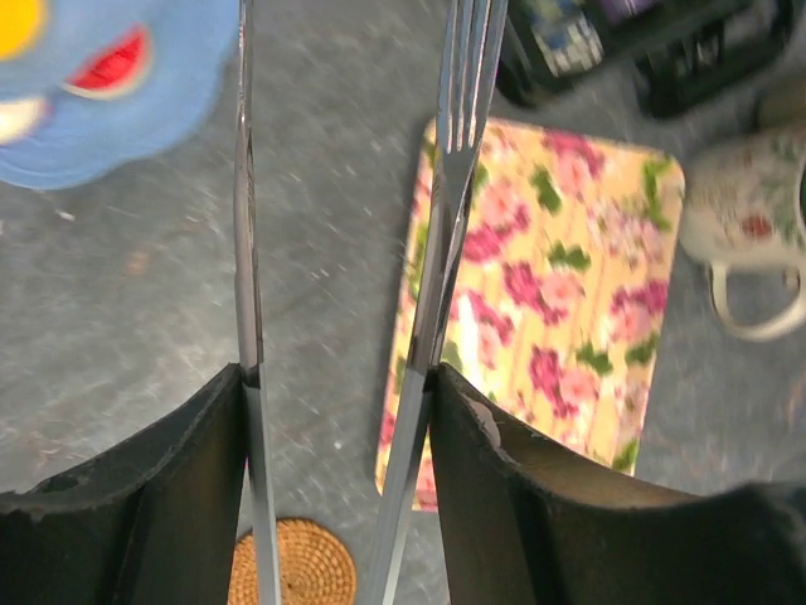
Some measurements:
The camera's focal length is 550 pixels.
TCP lateral offset to the woven coaster at (312, 553):
Left 0.9 inches.
jaw tips to the green-lined mug at (776, 211) forward along the approach axis:
7.3 inches.
left or right from the fingertips to the green-lined mug at (776, 211):
Right.
forward distance from fingertips along the approach axis to the woven coaster at (312, 553):
1.5 inches.
